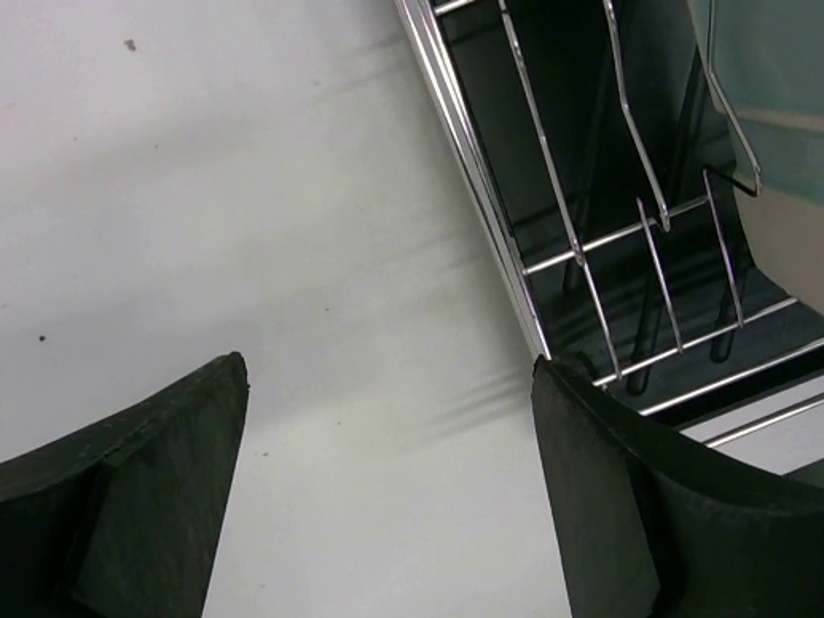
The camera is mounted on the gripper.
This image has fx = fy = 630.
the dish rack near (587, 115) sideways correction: Right by 8.4 centimeters.
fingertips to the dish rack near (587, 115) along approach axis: 15.8 centimeters.
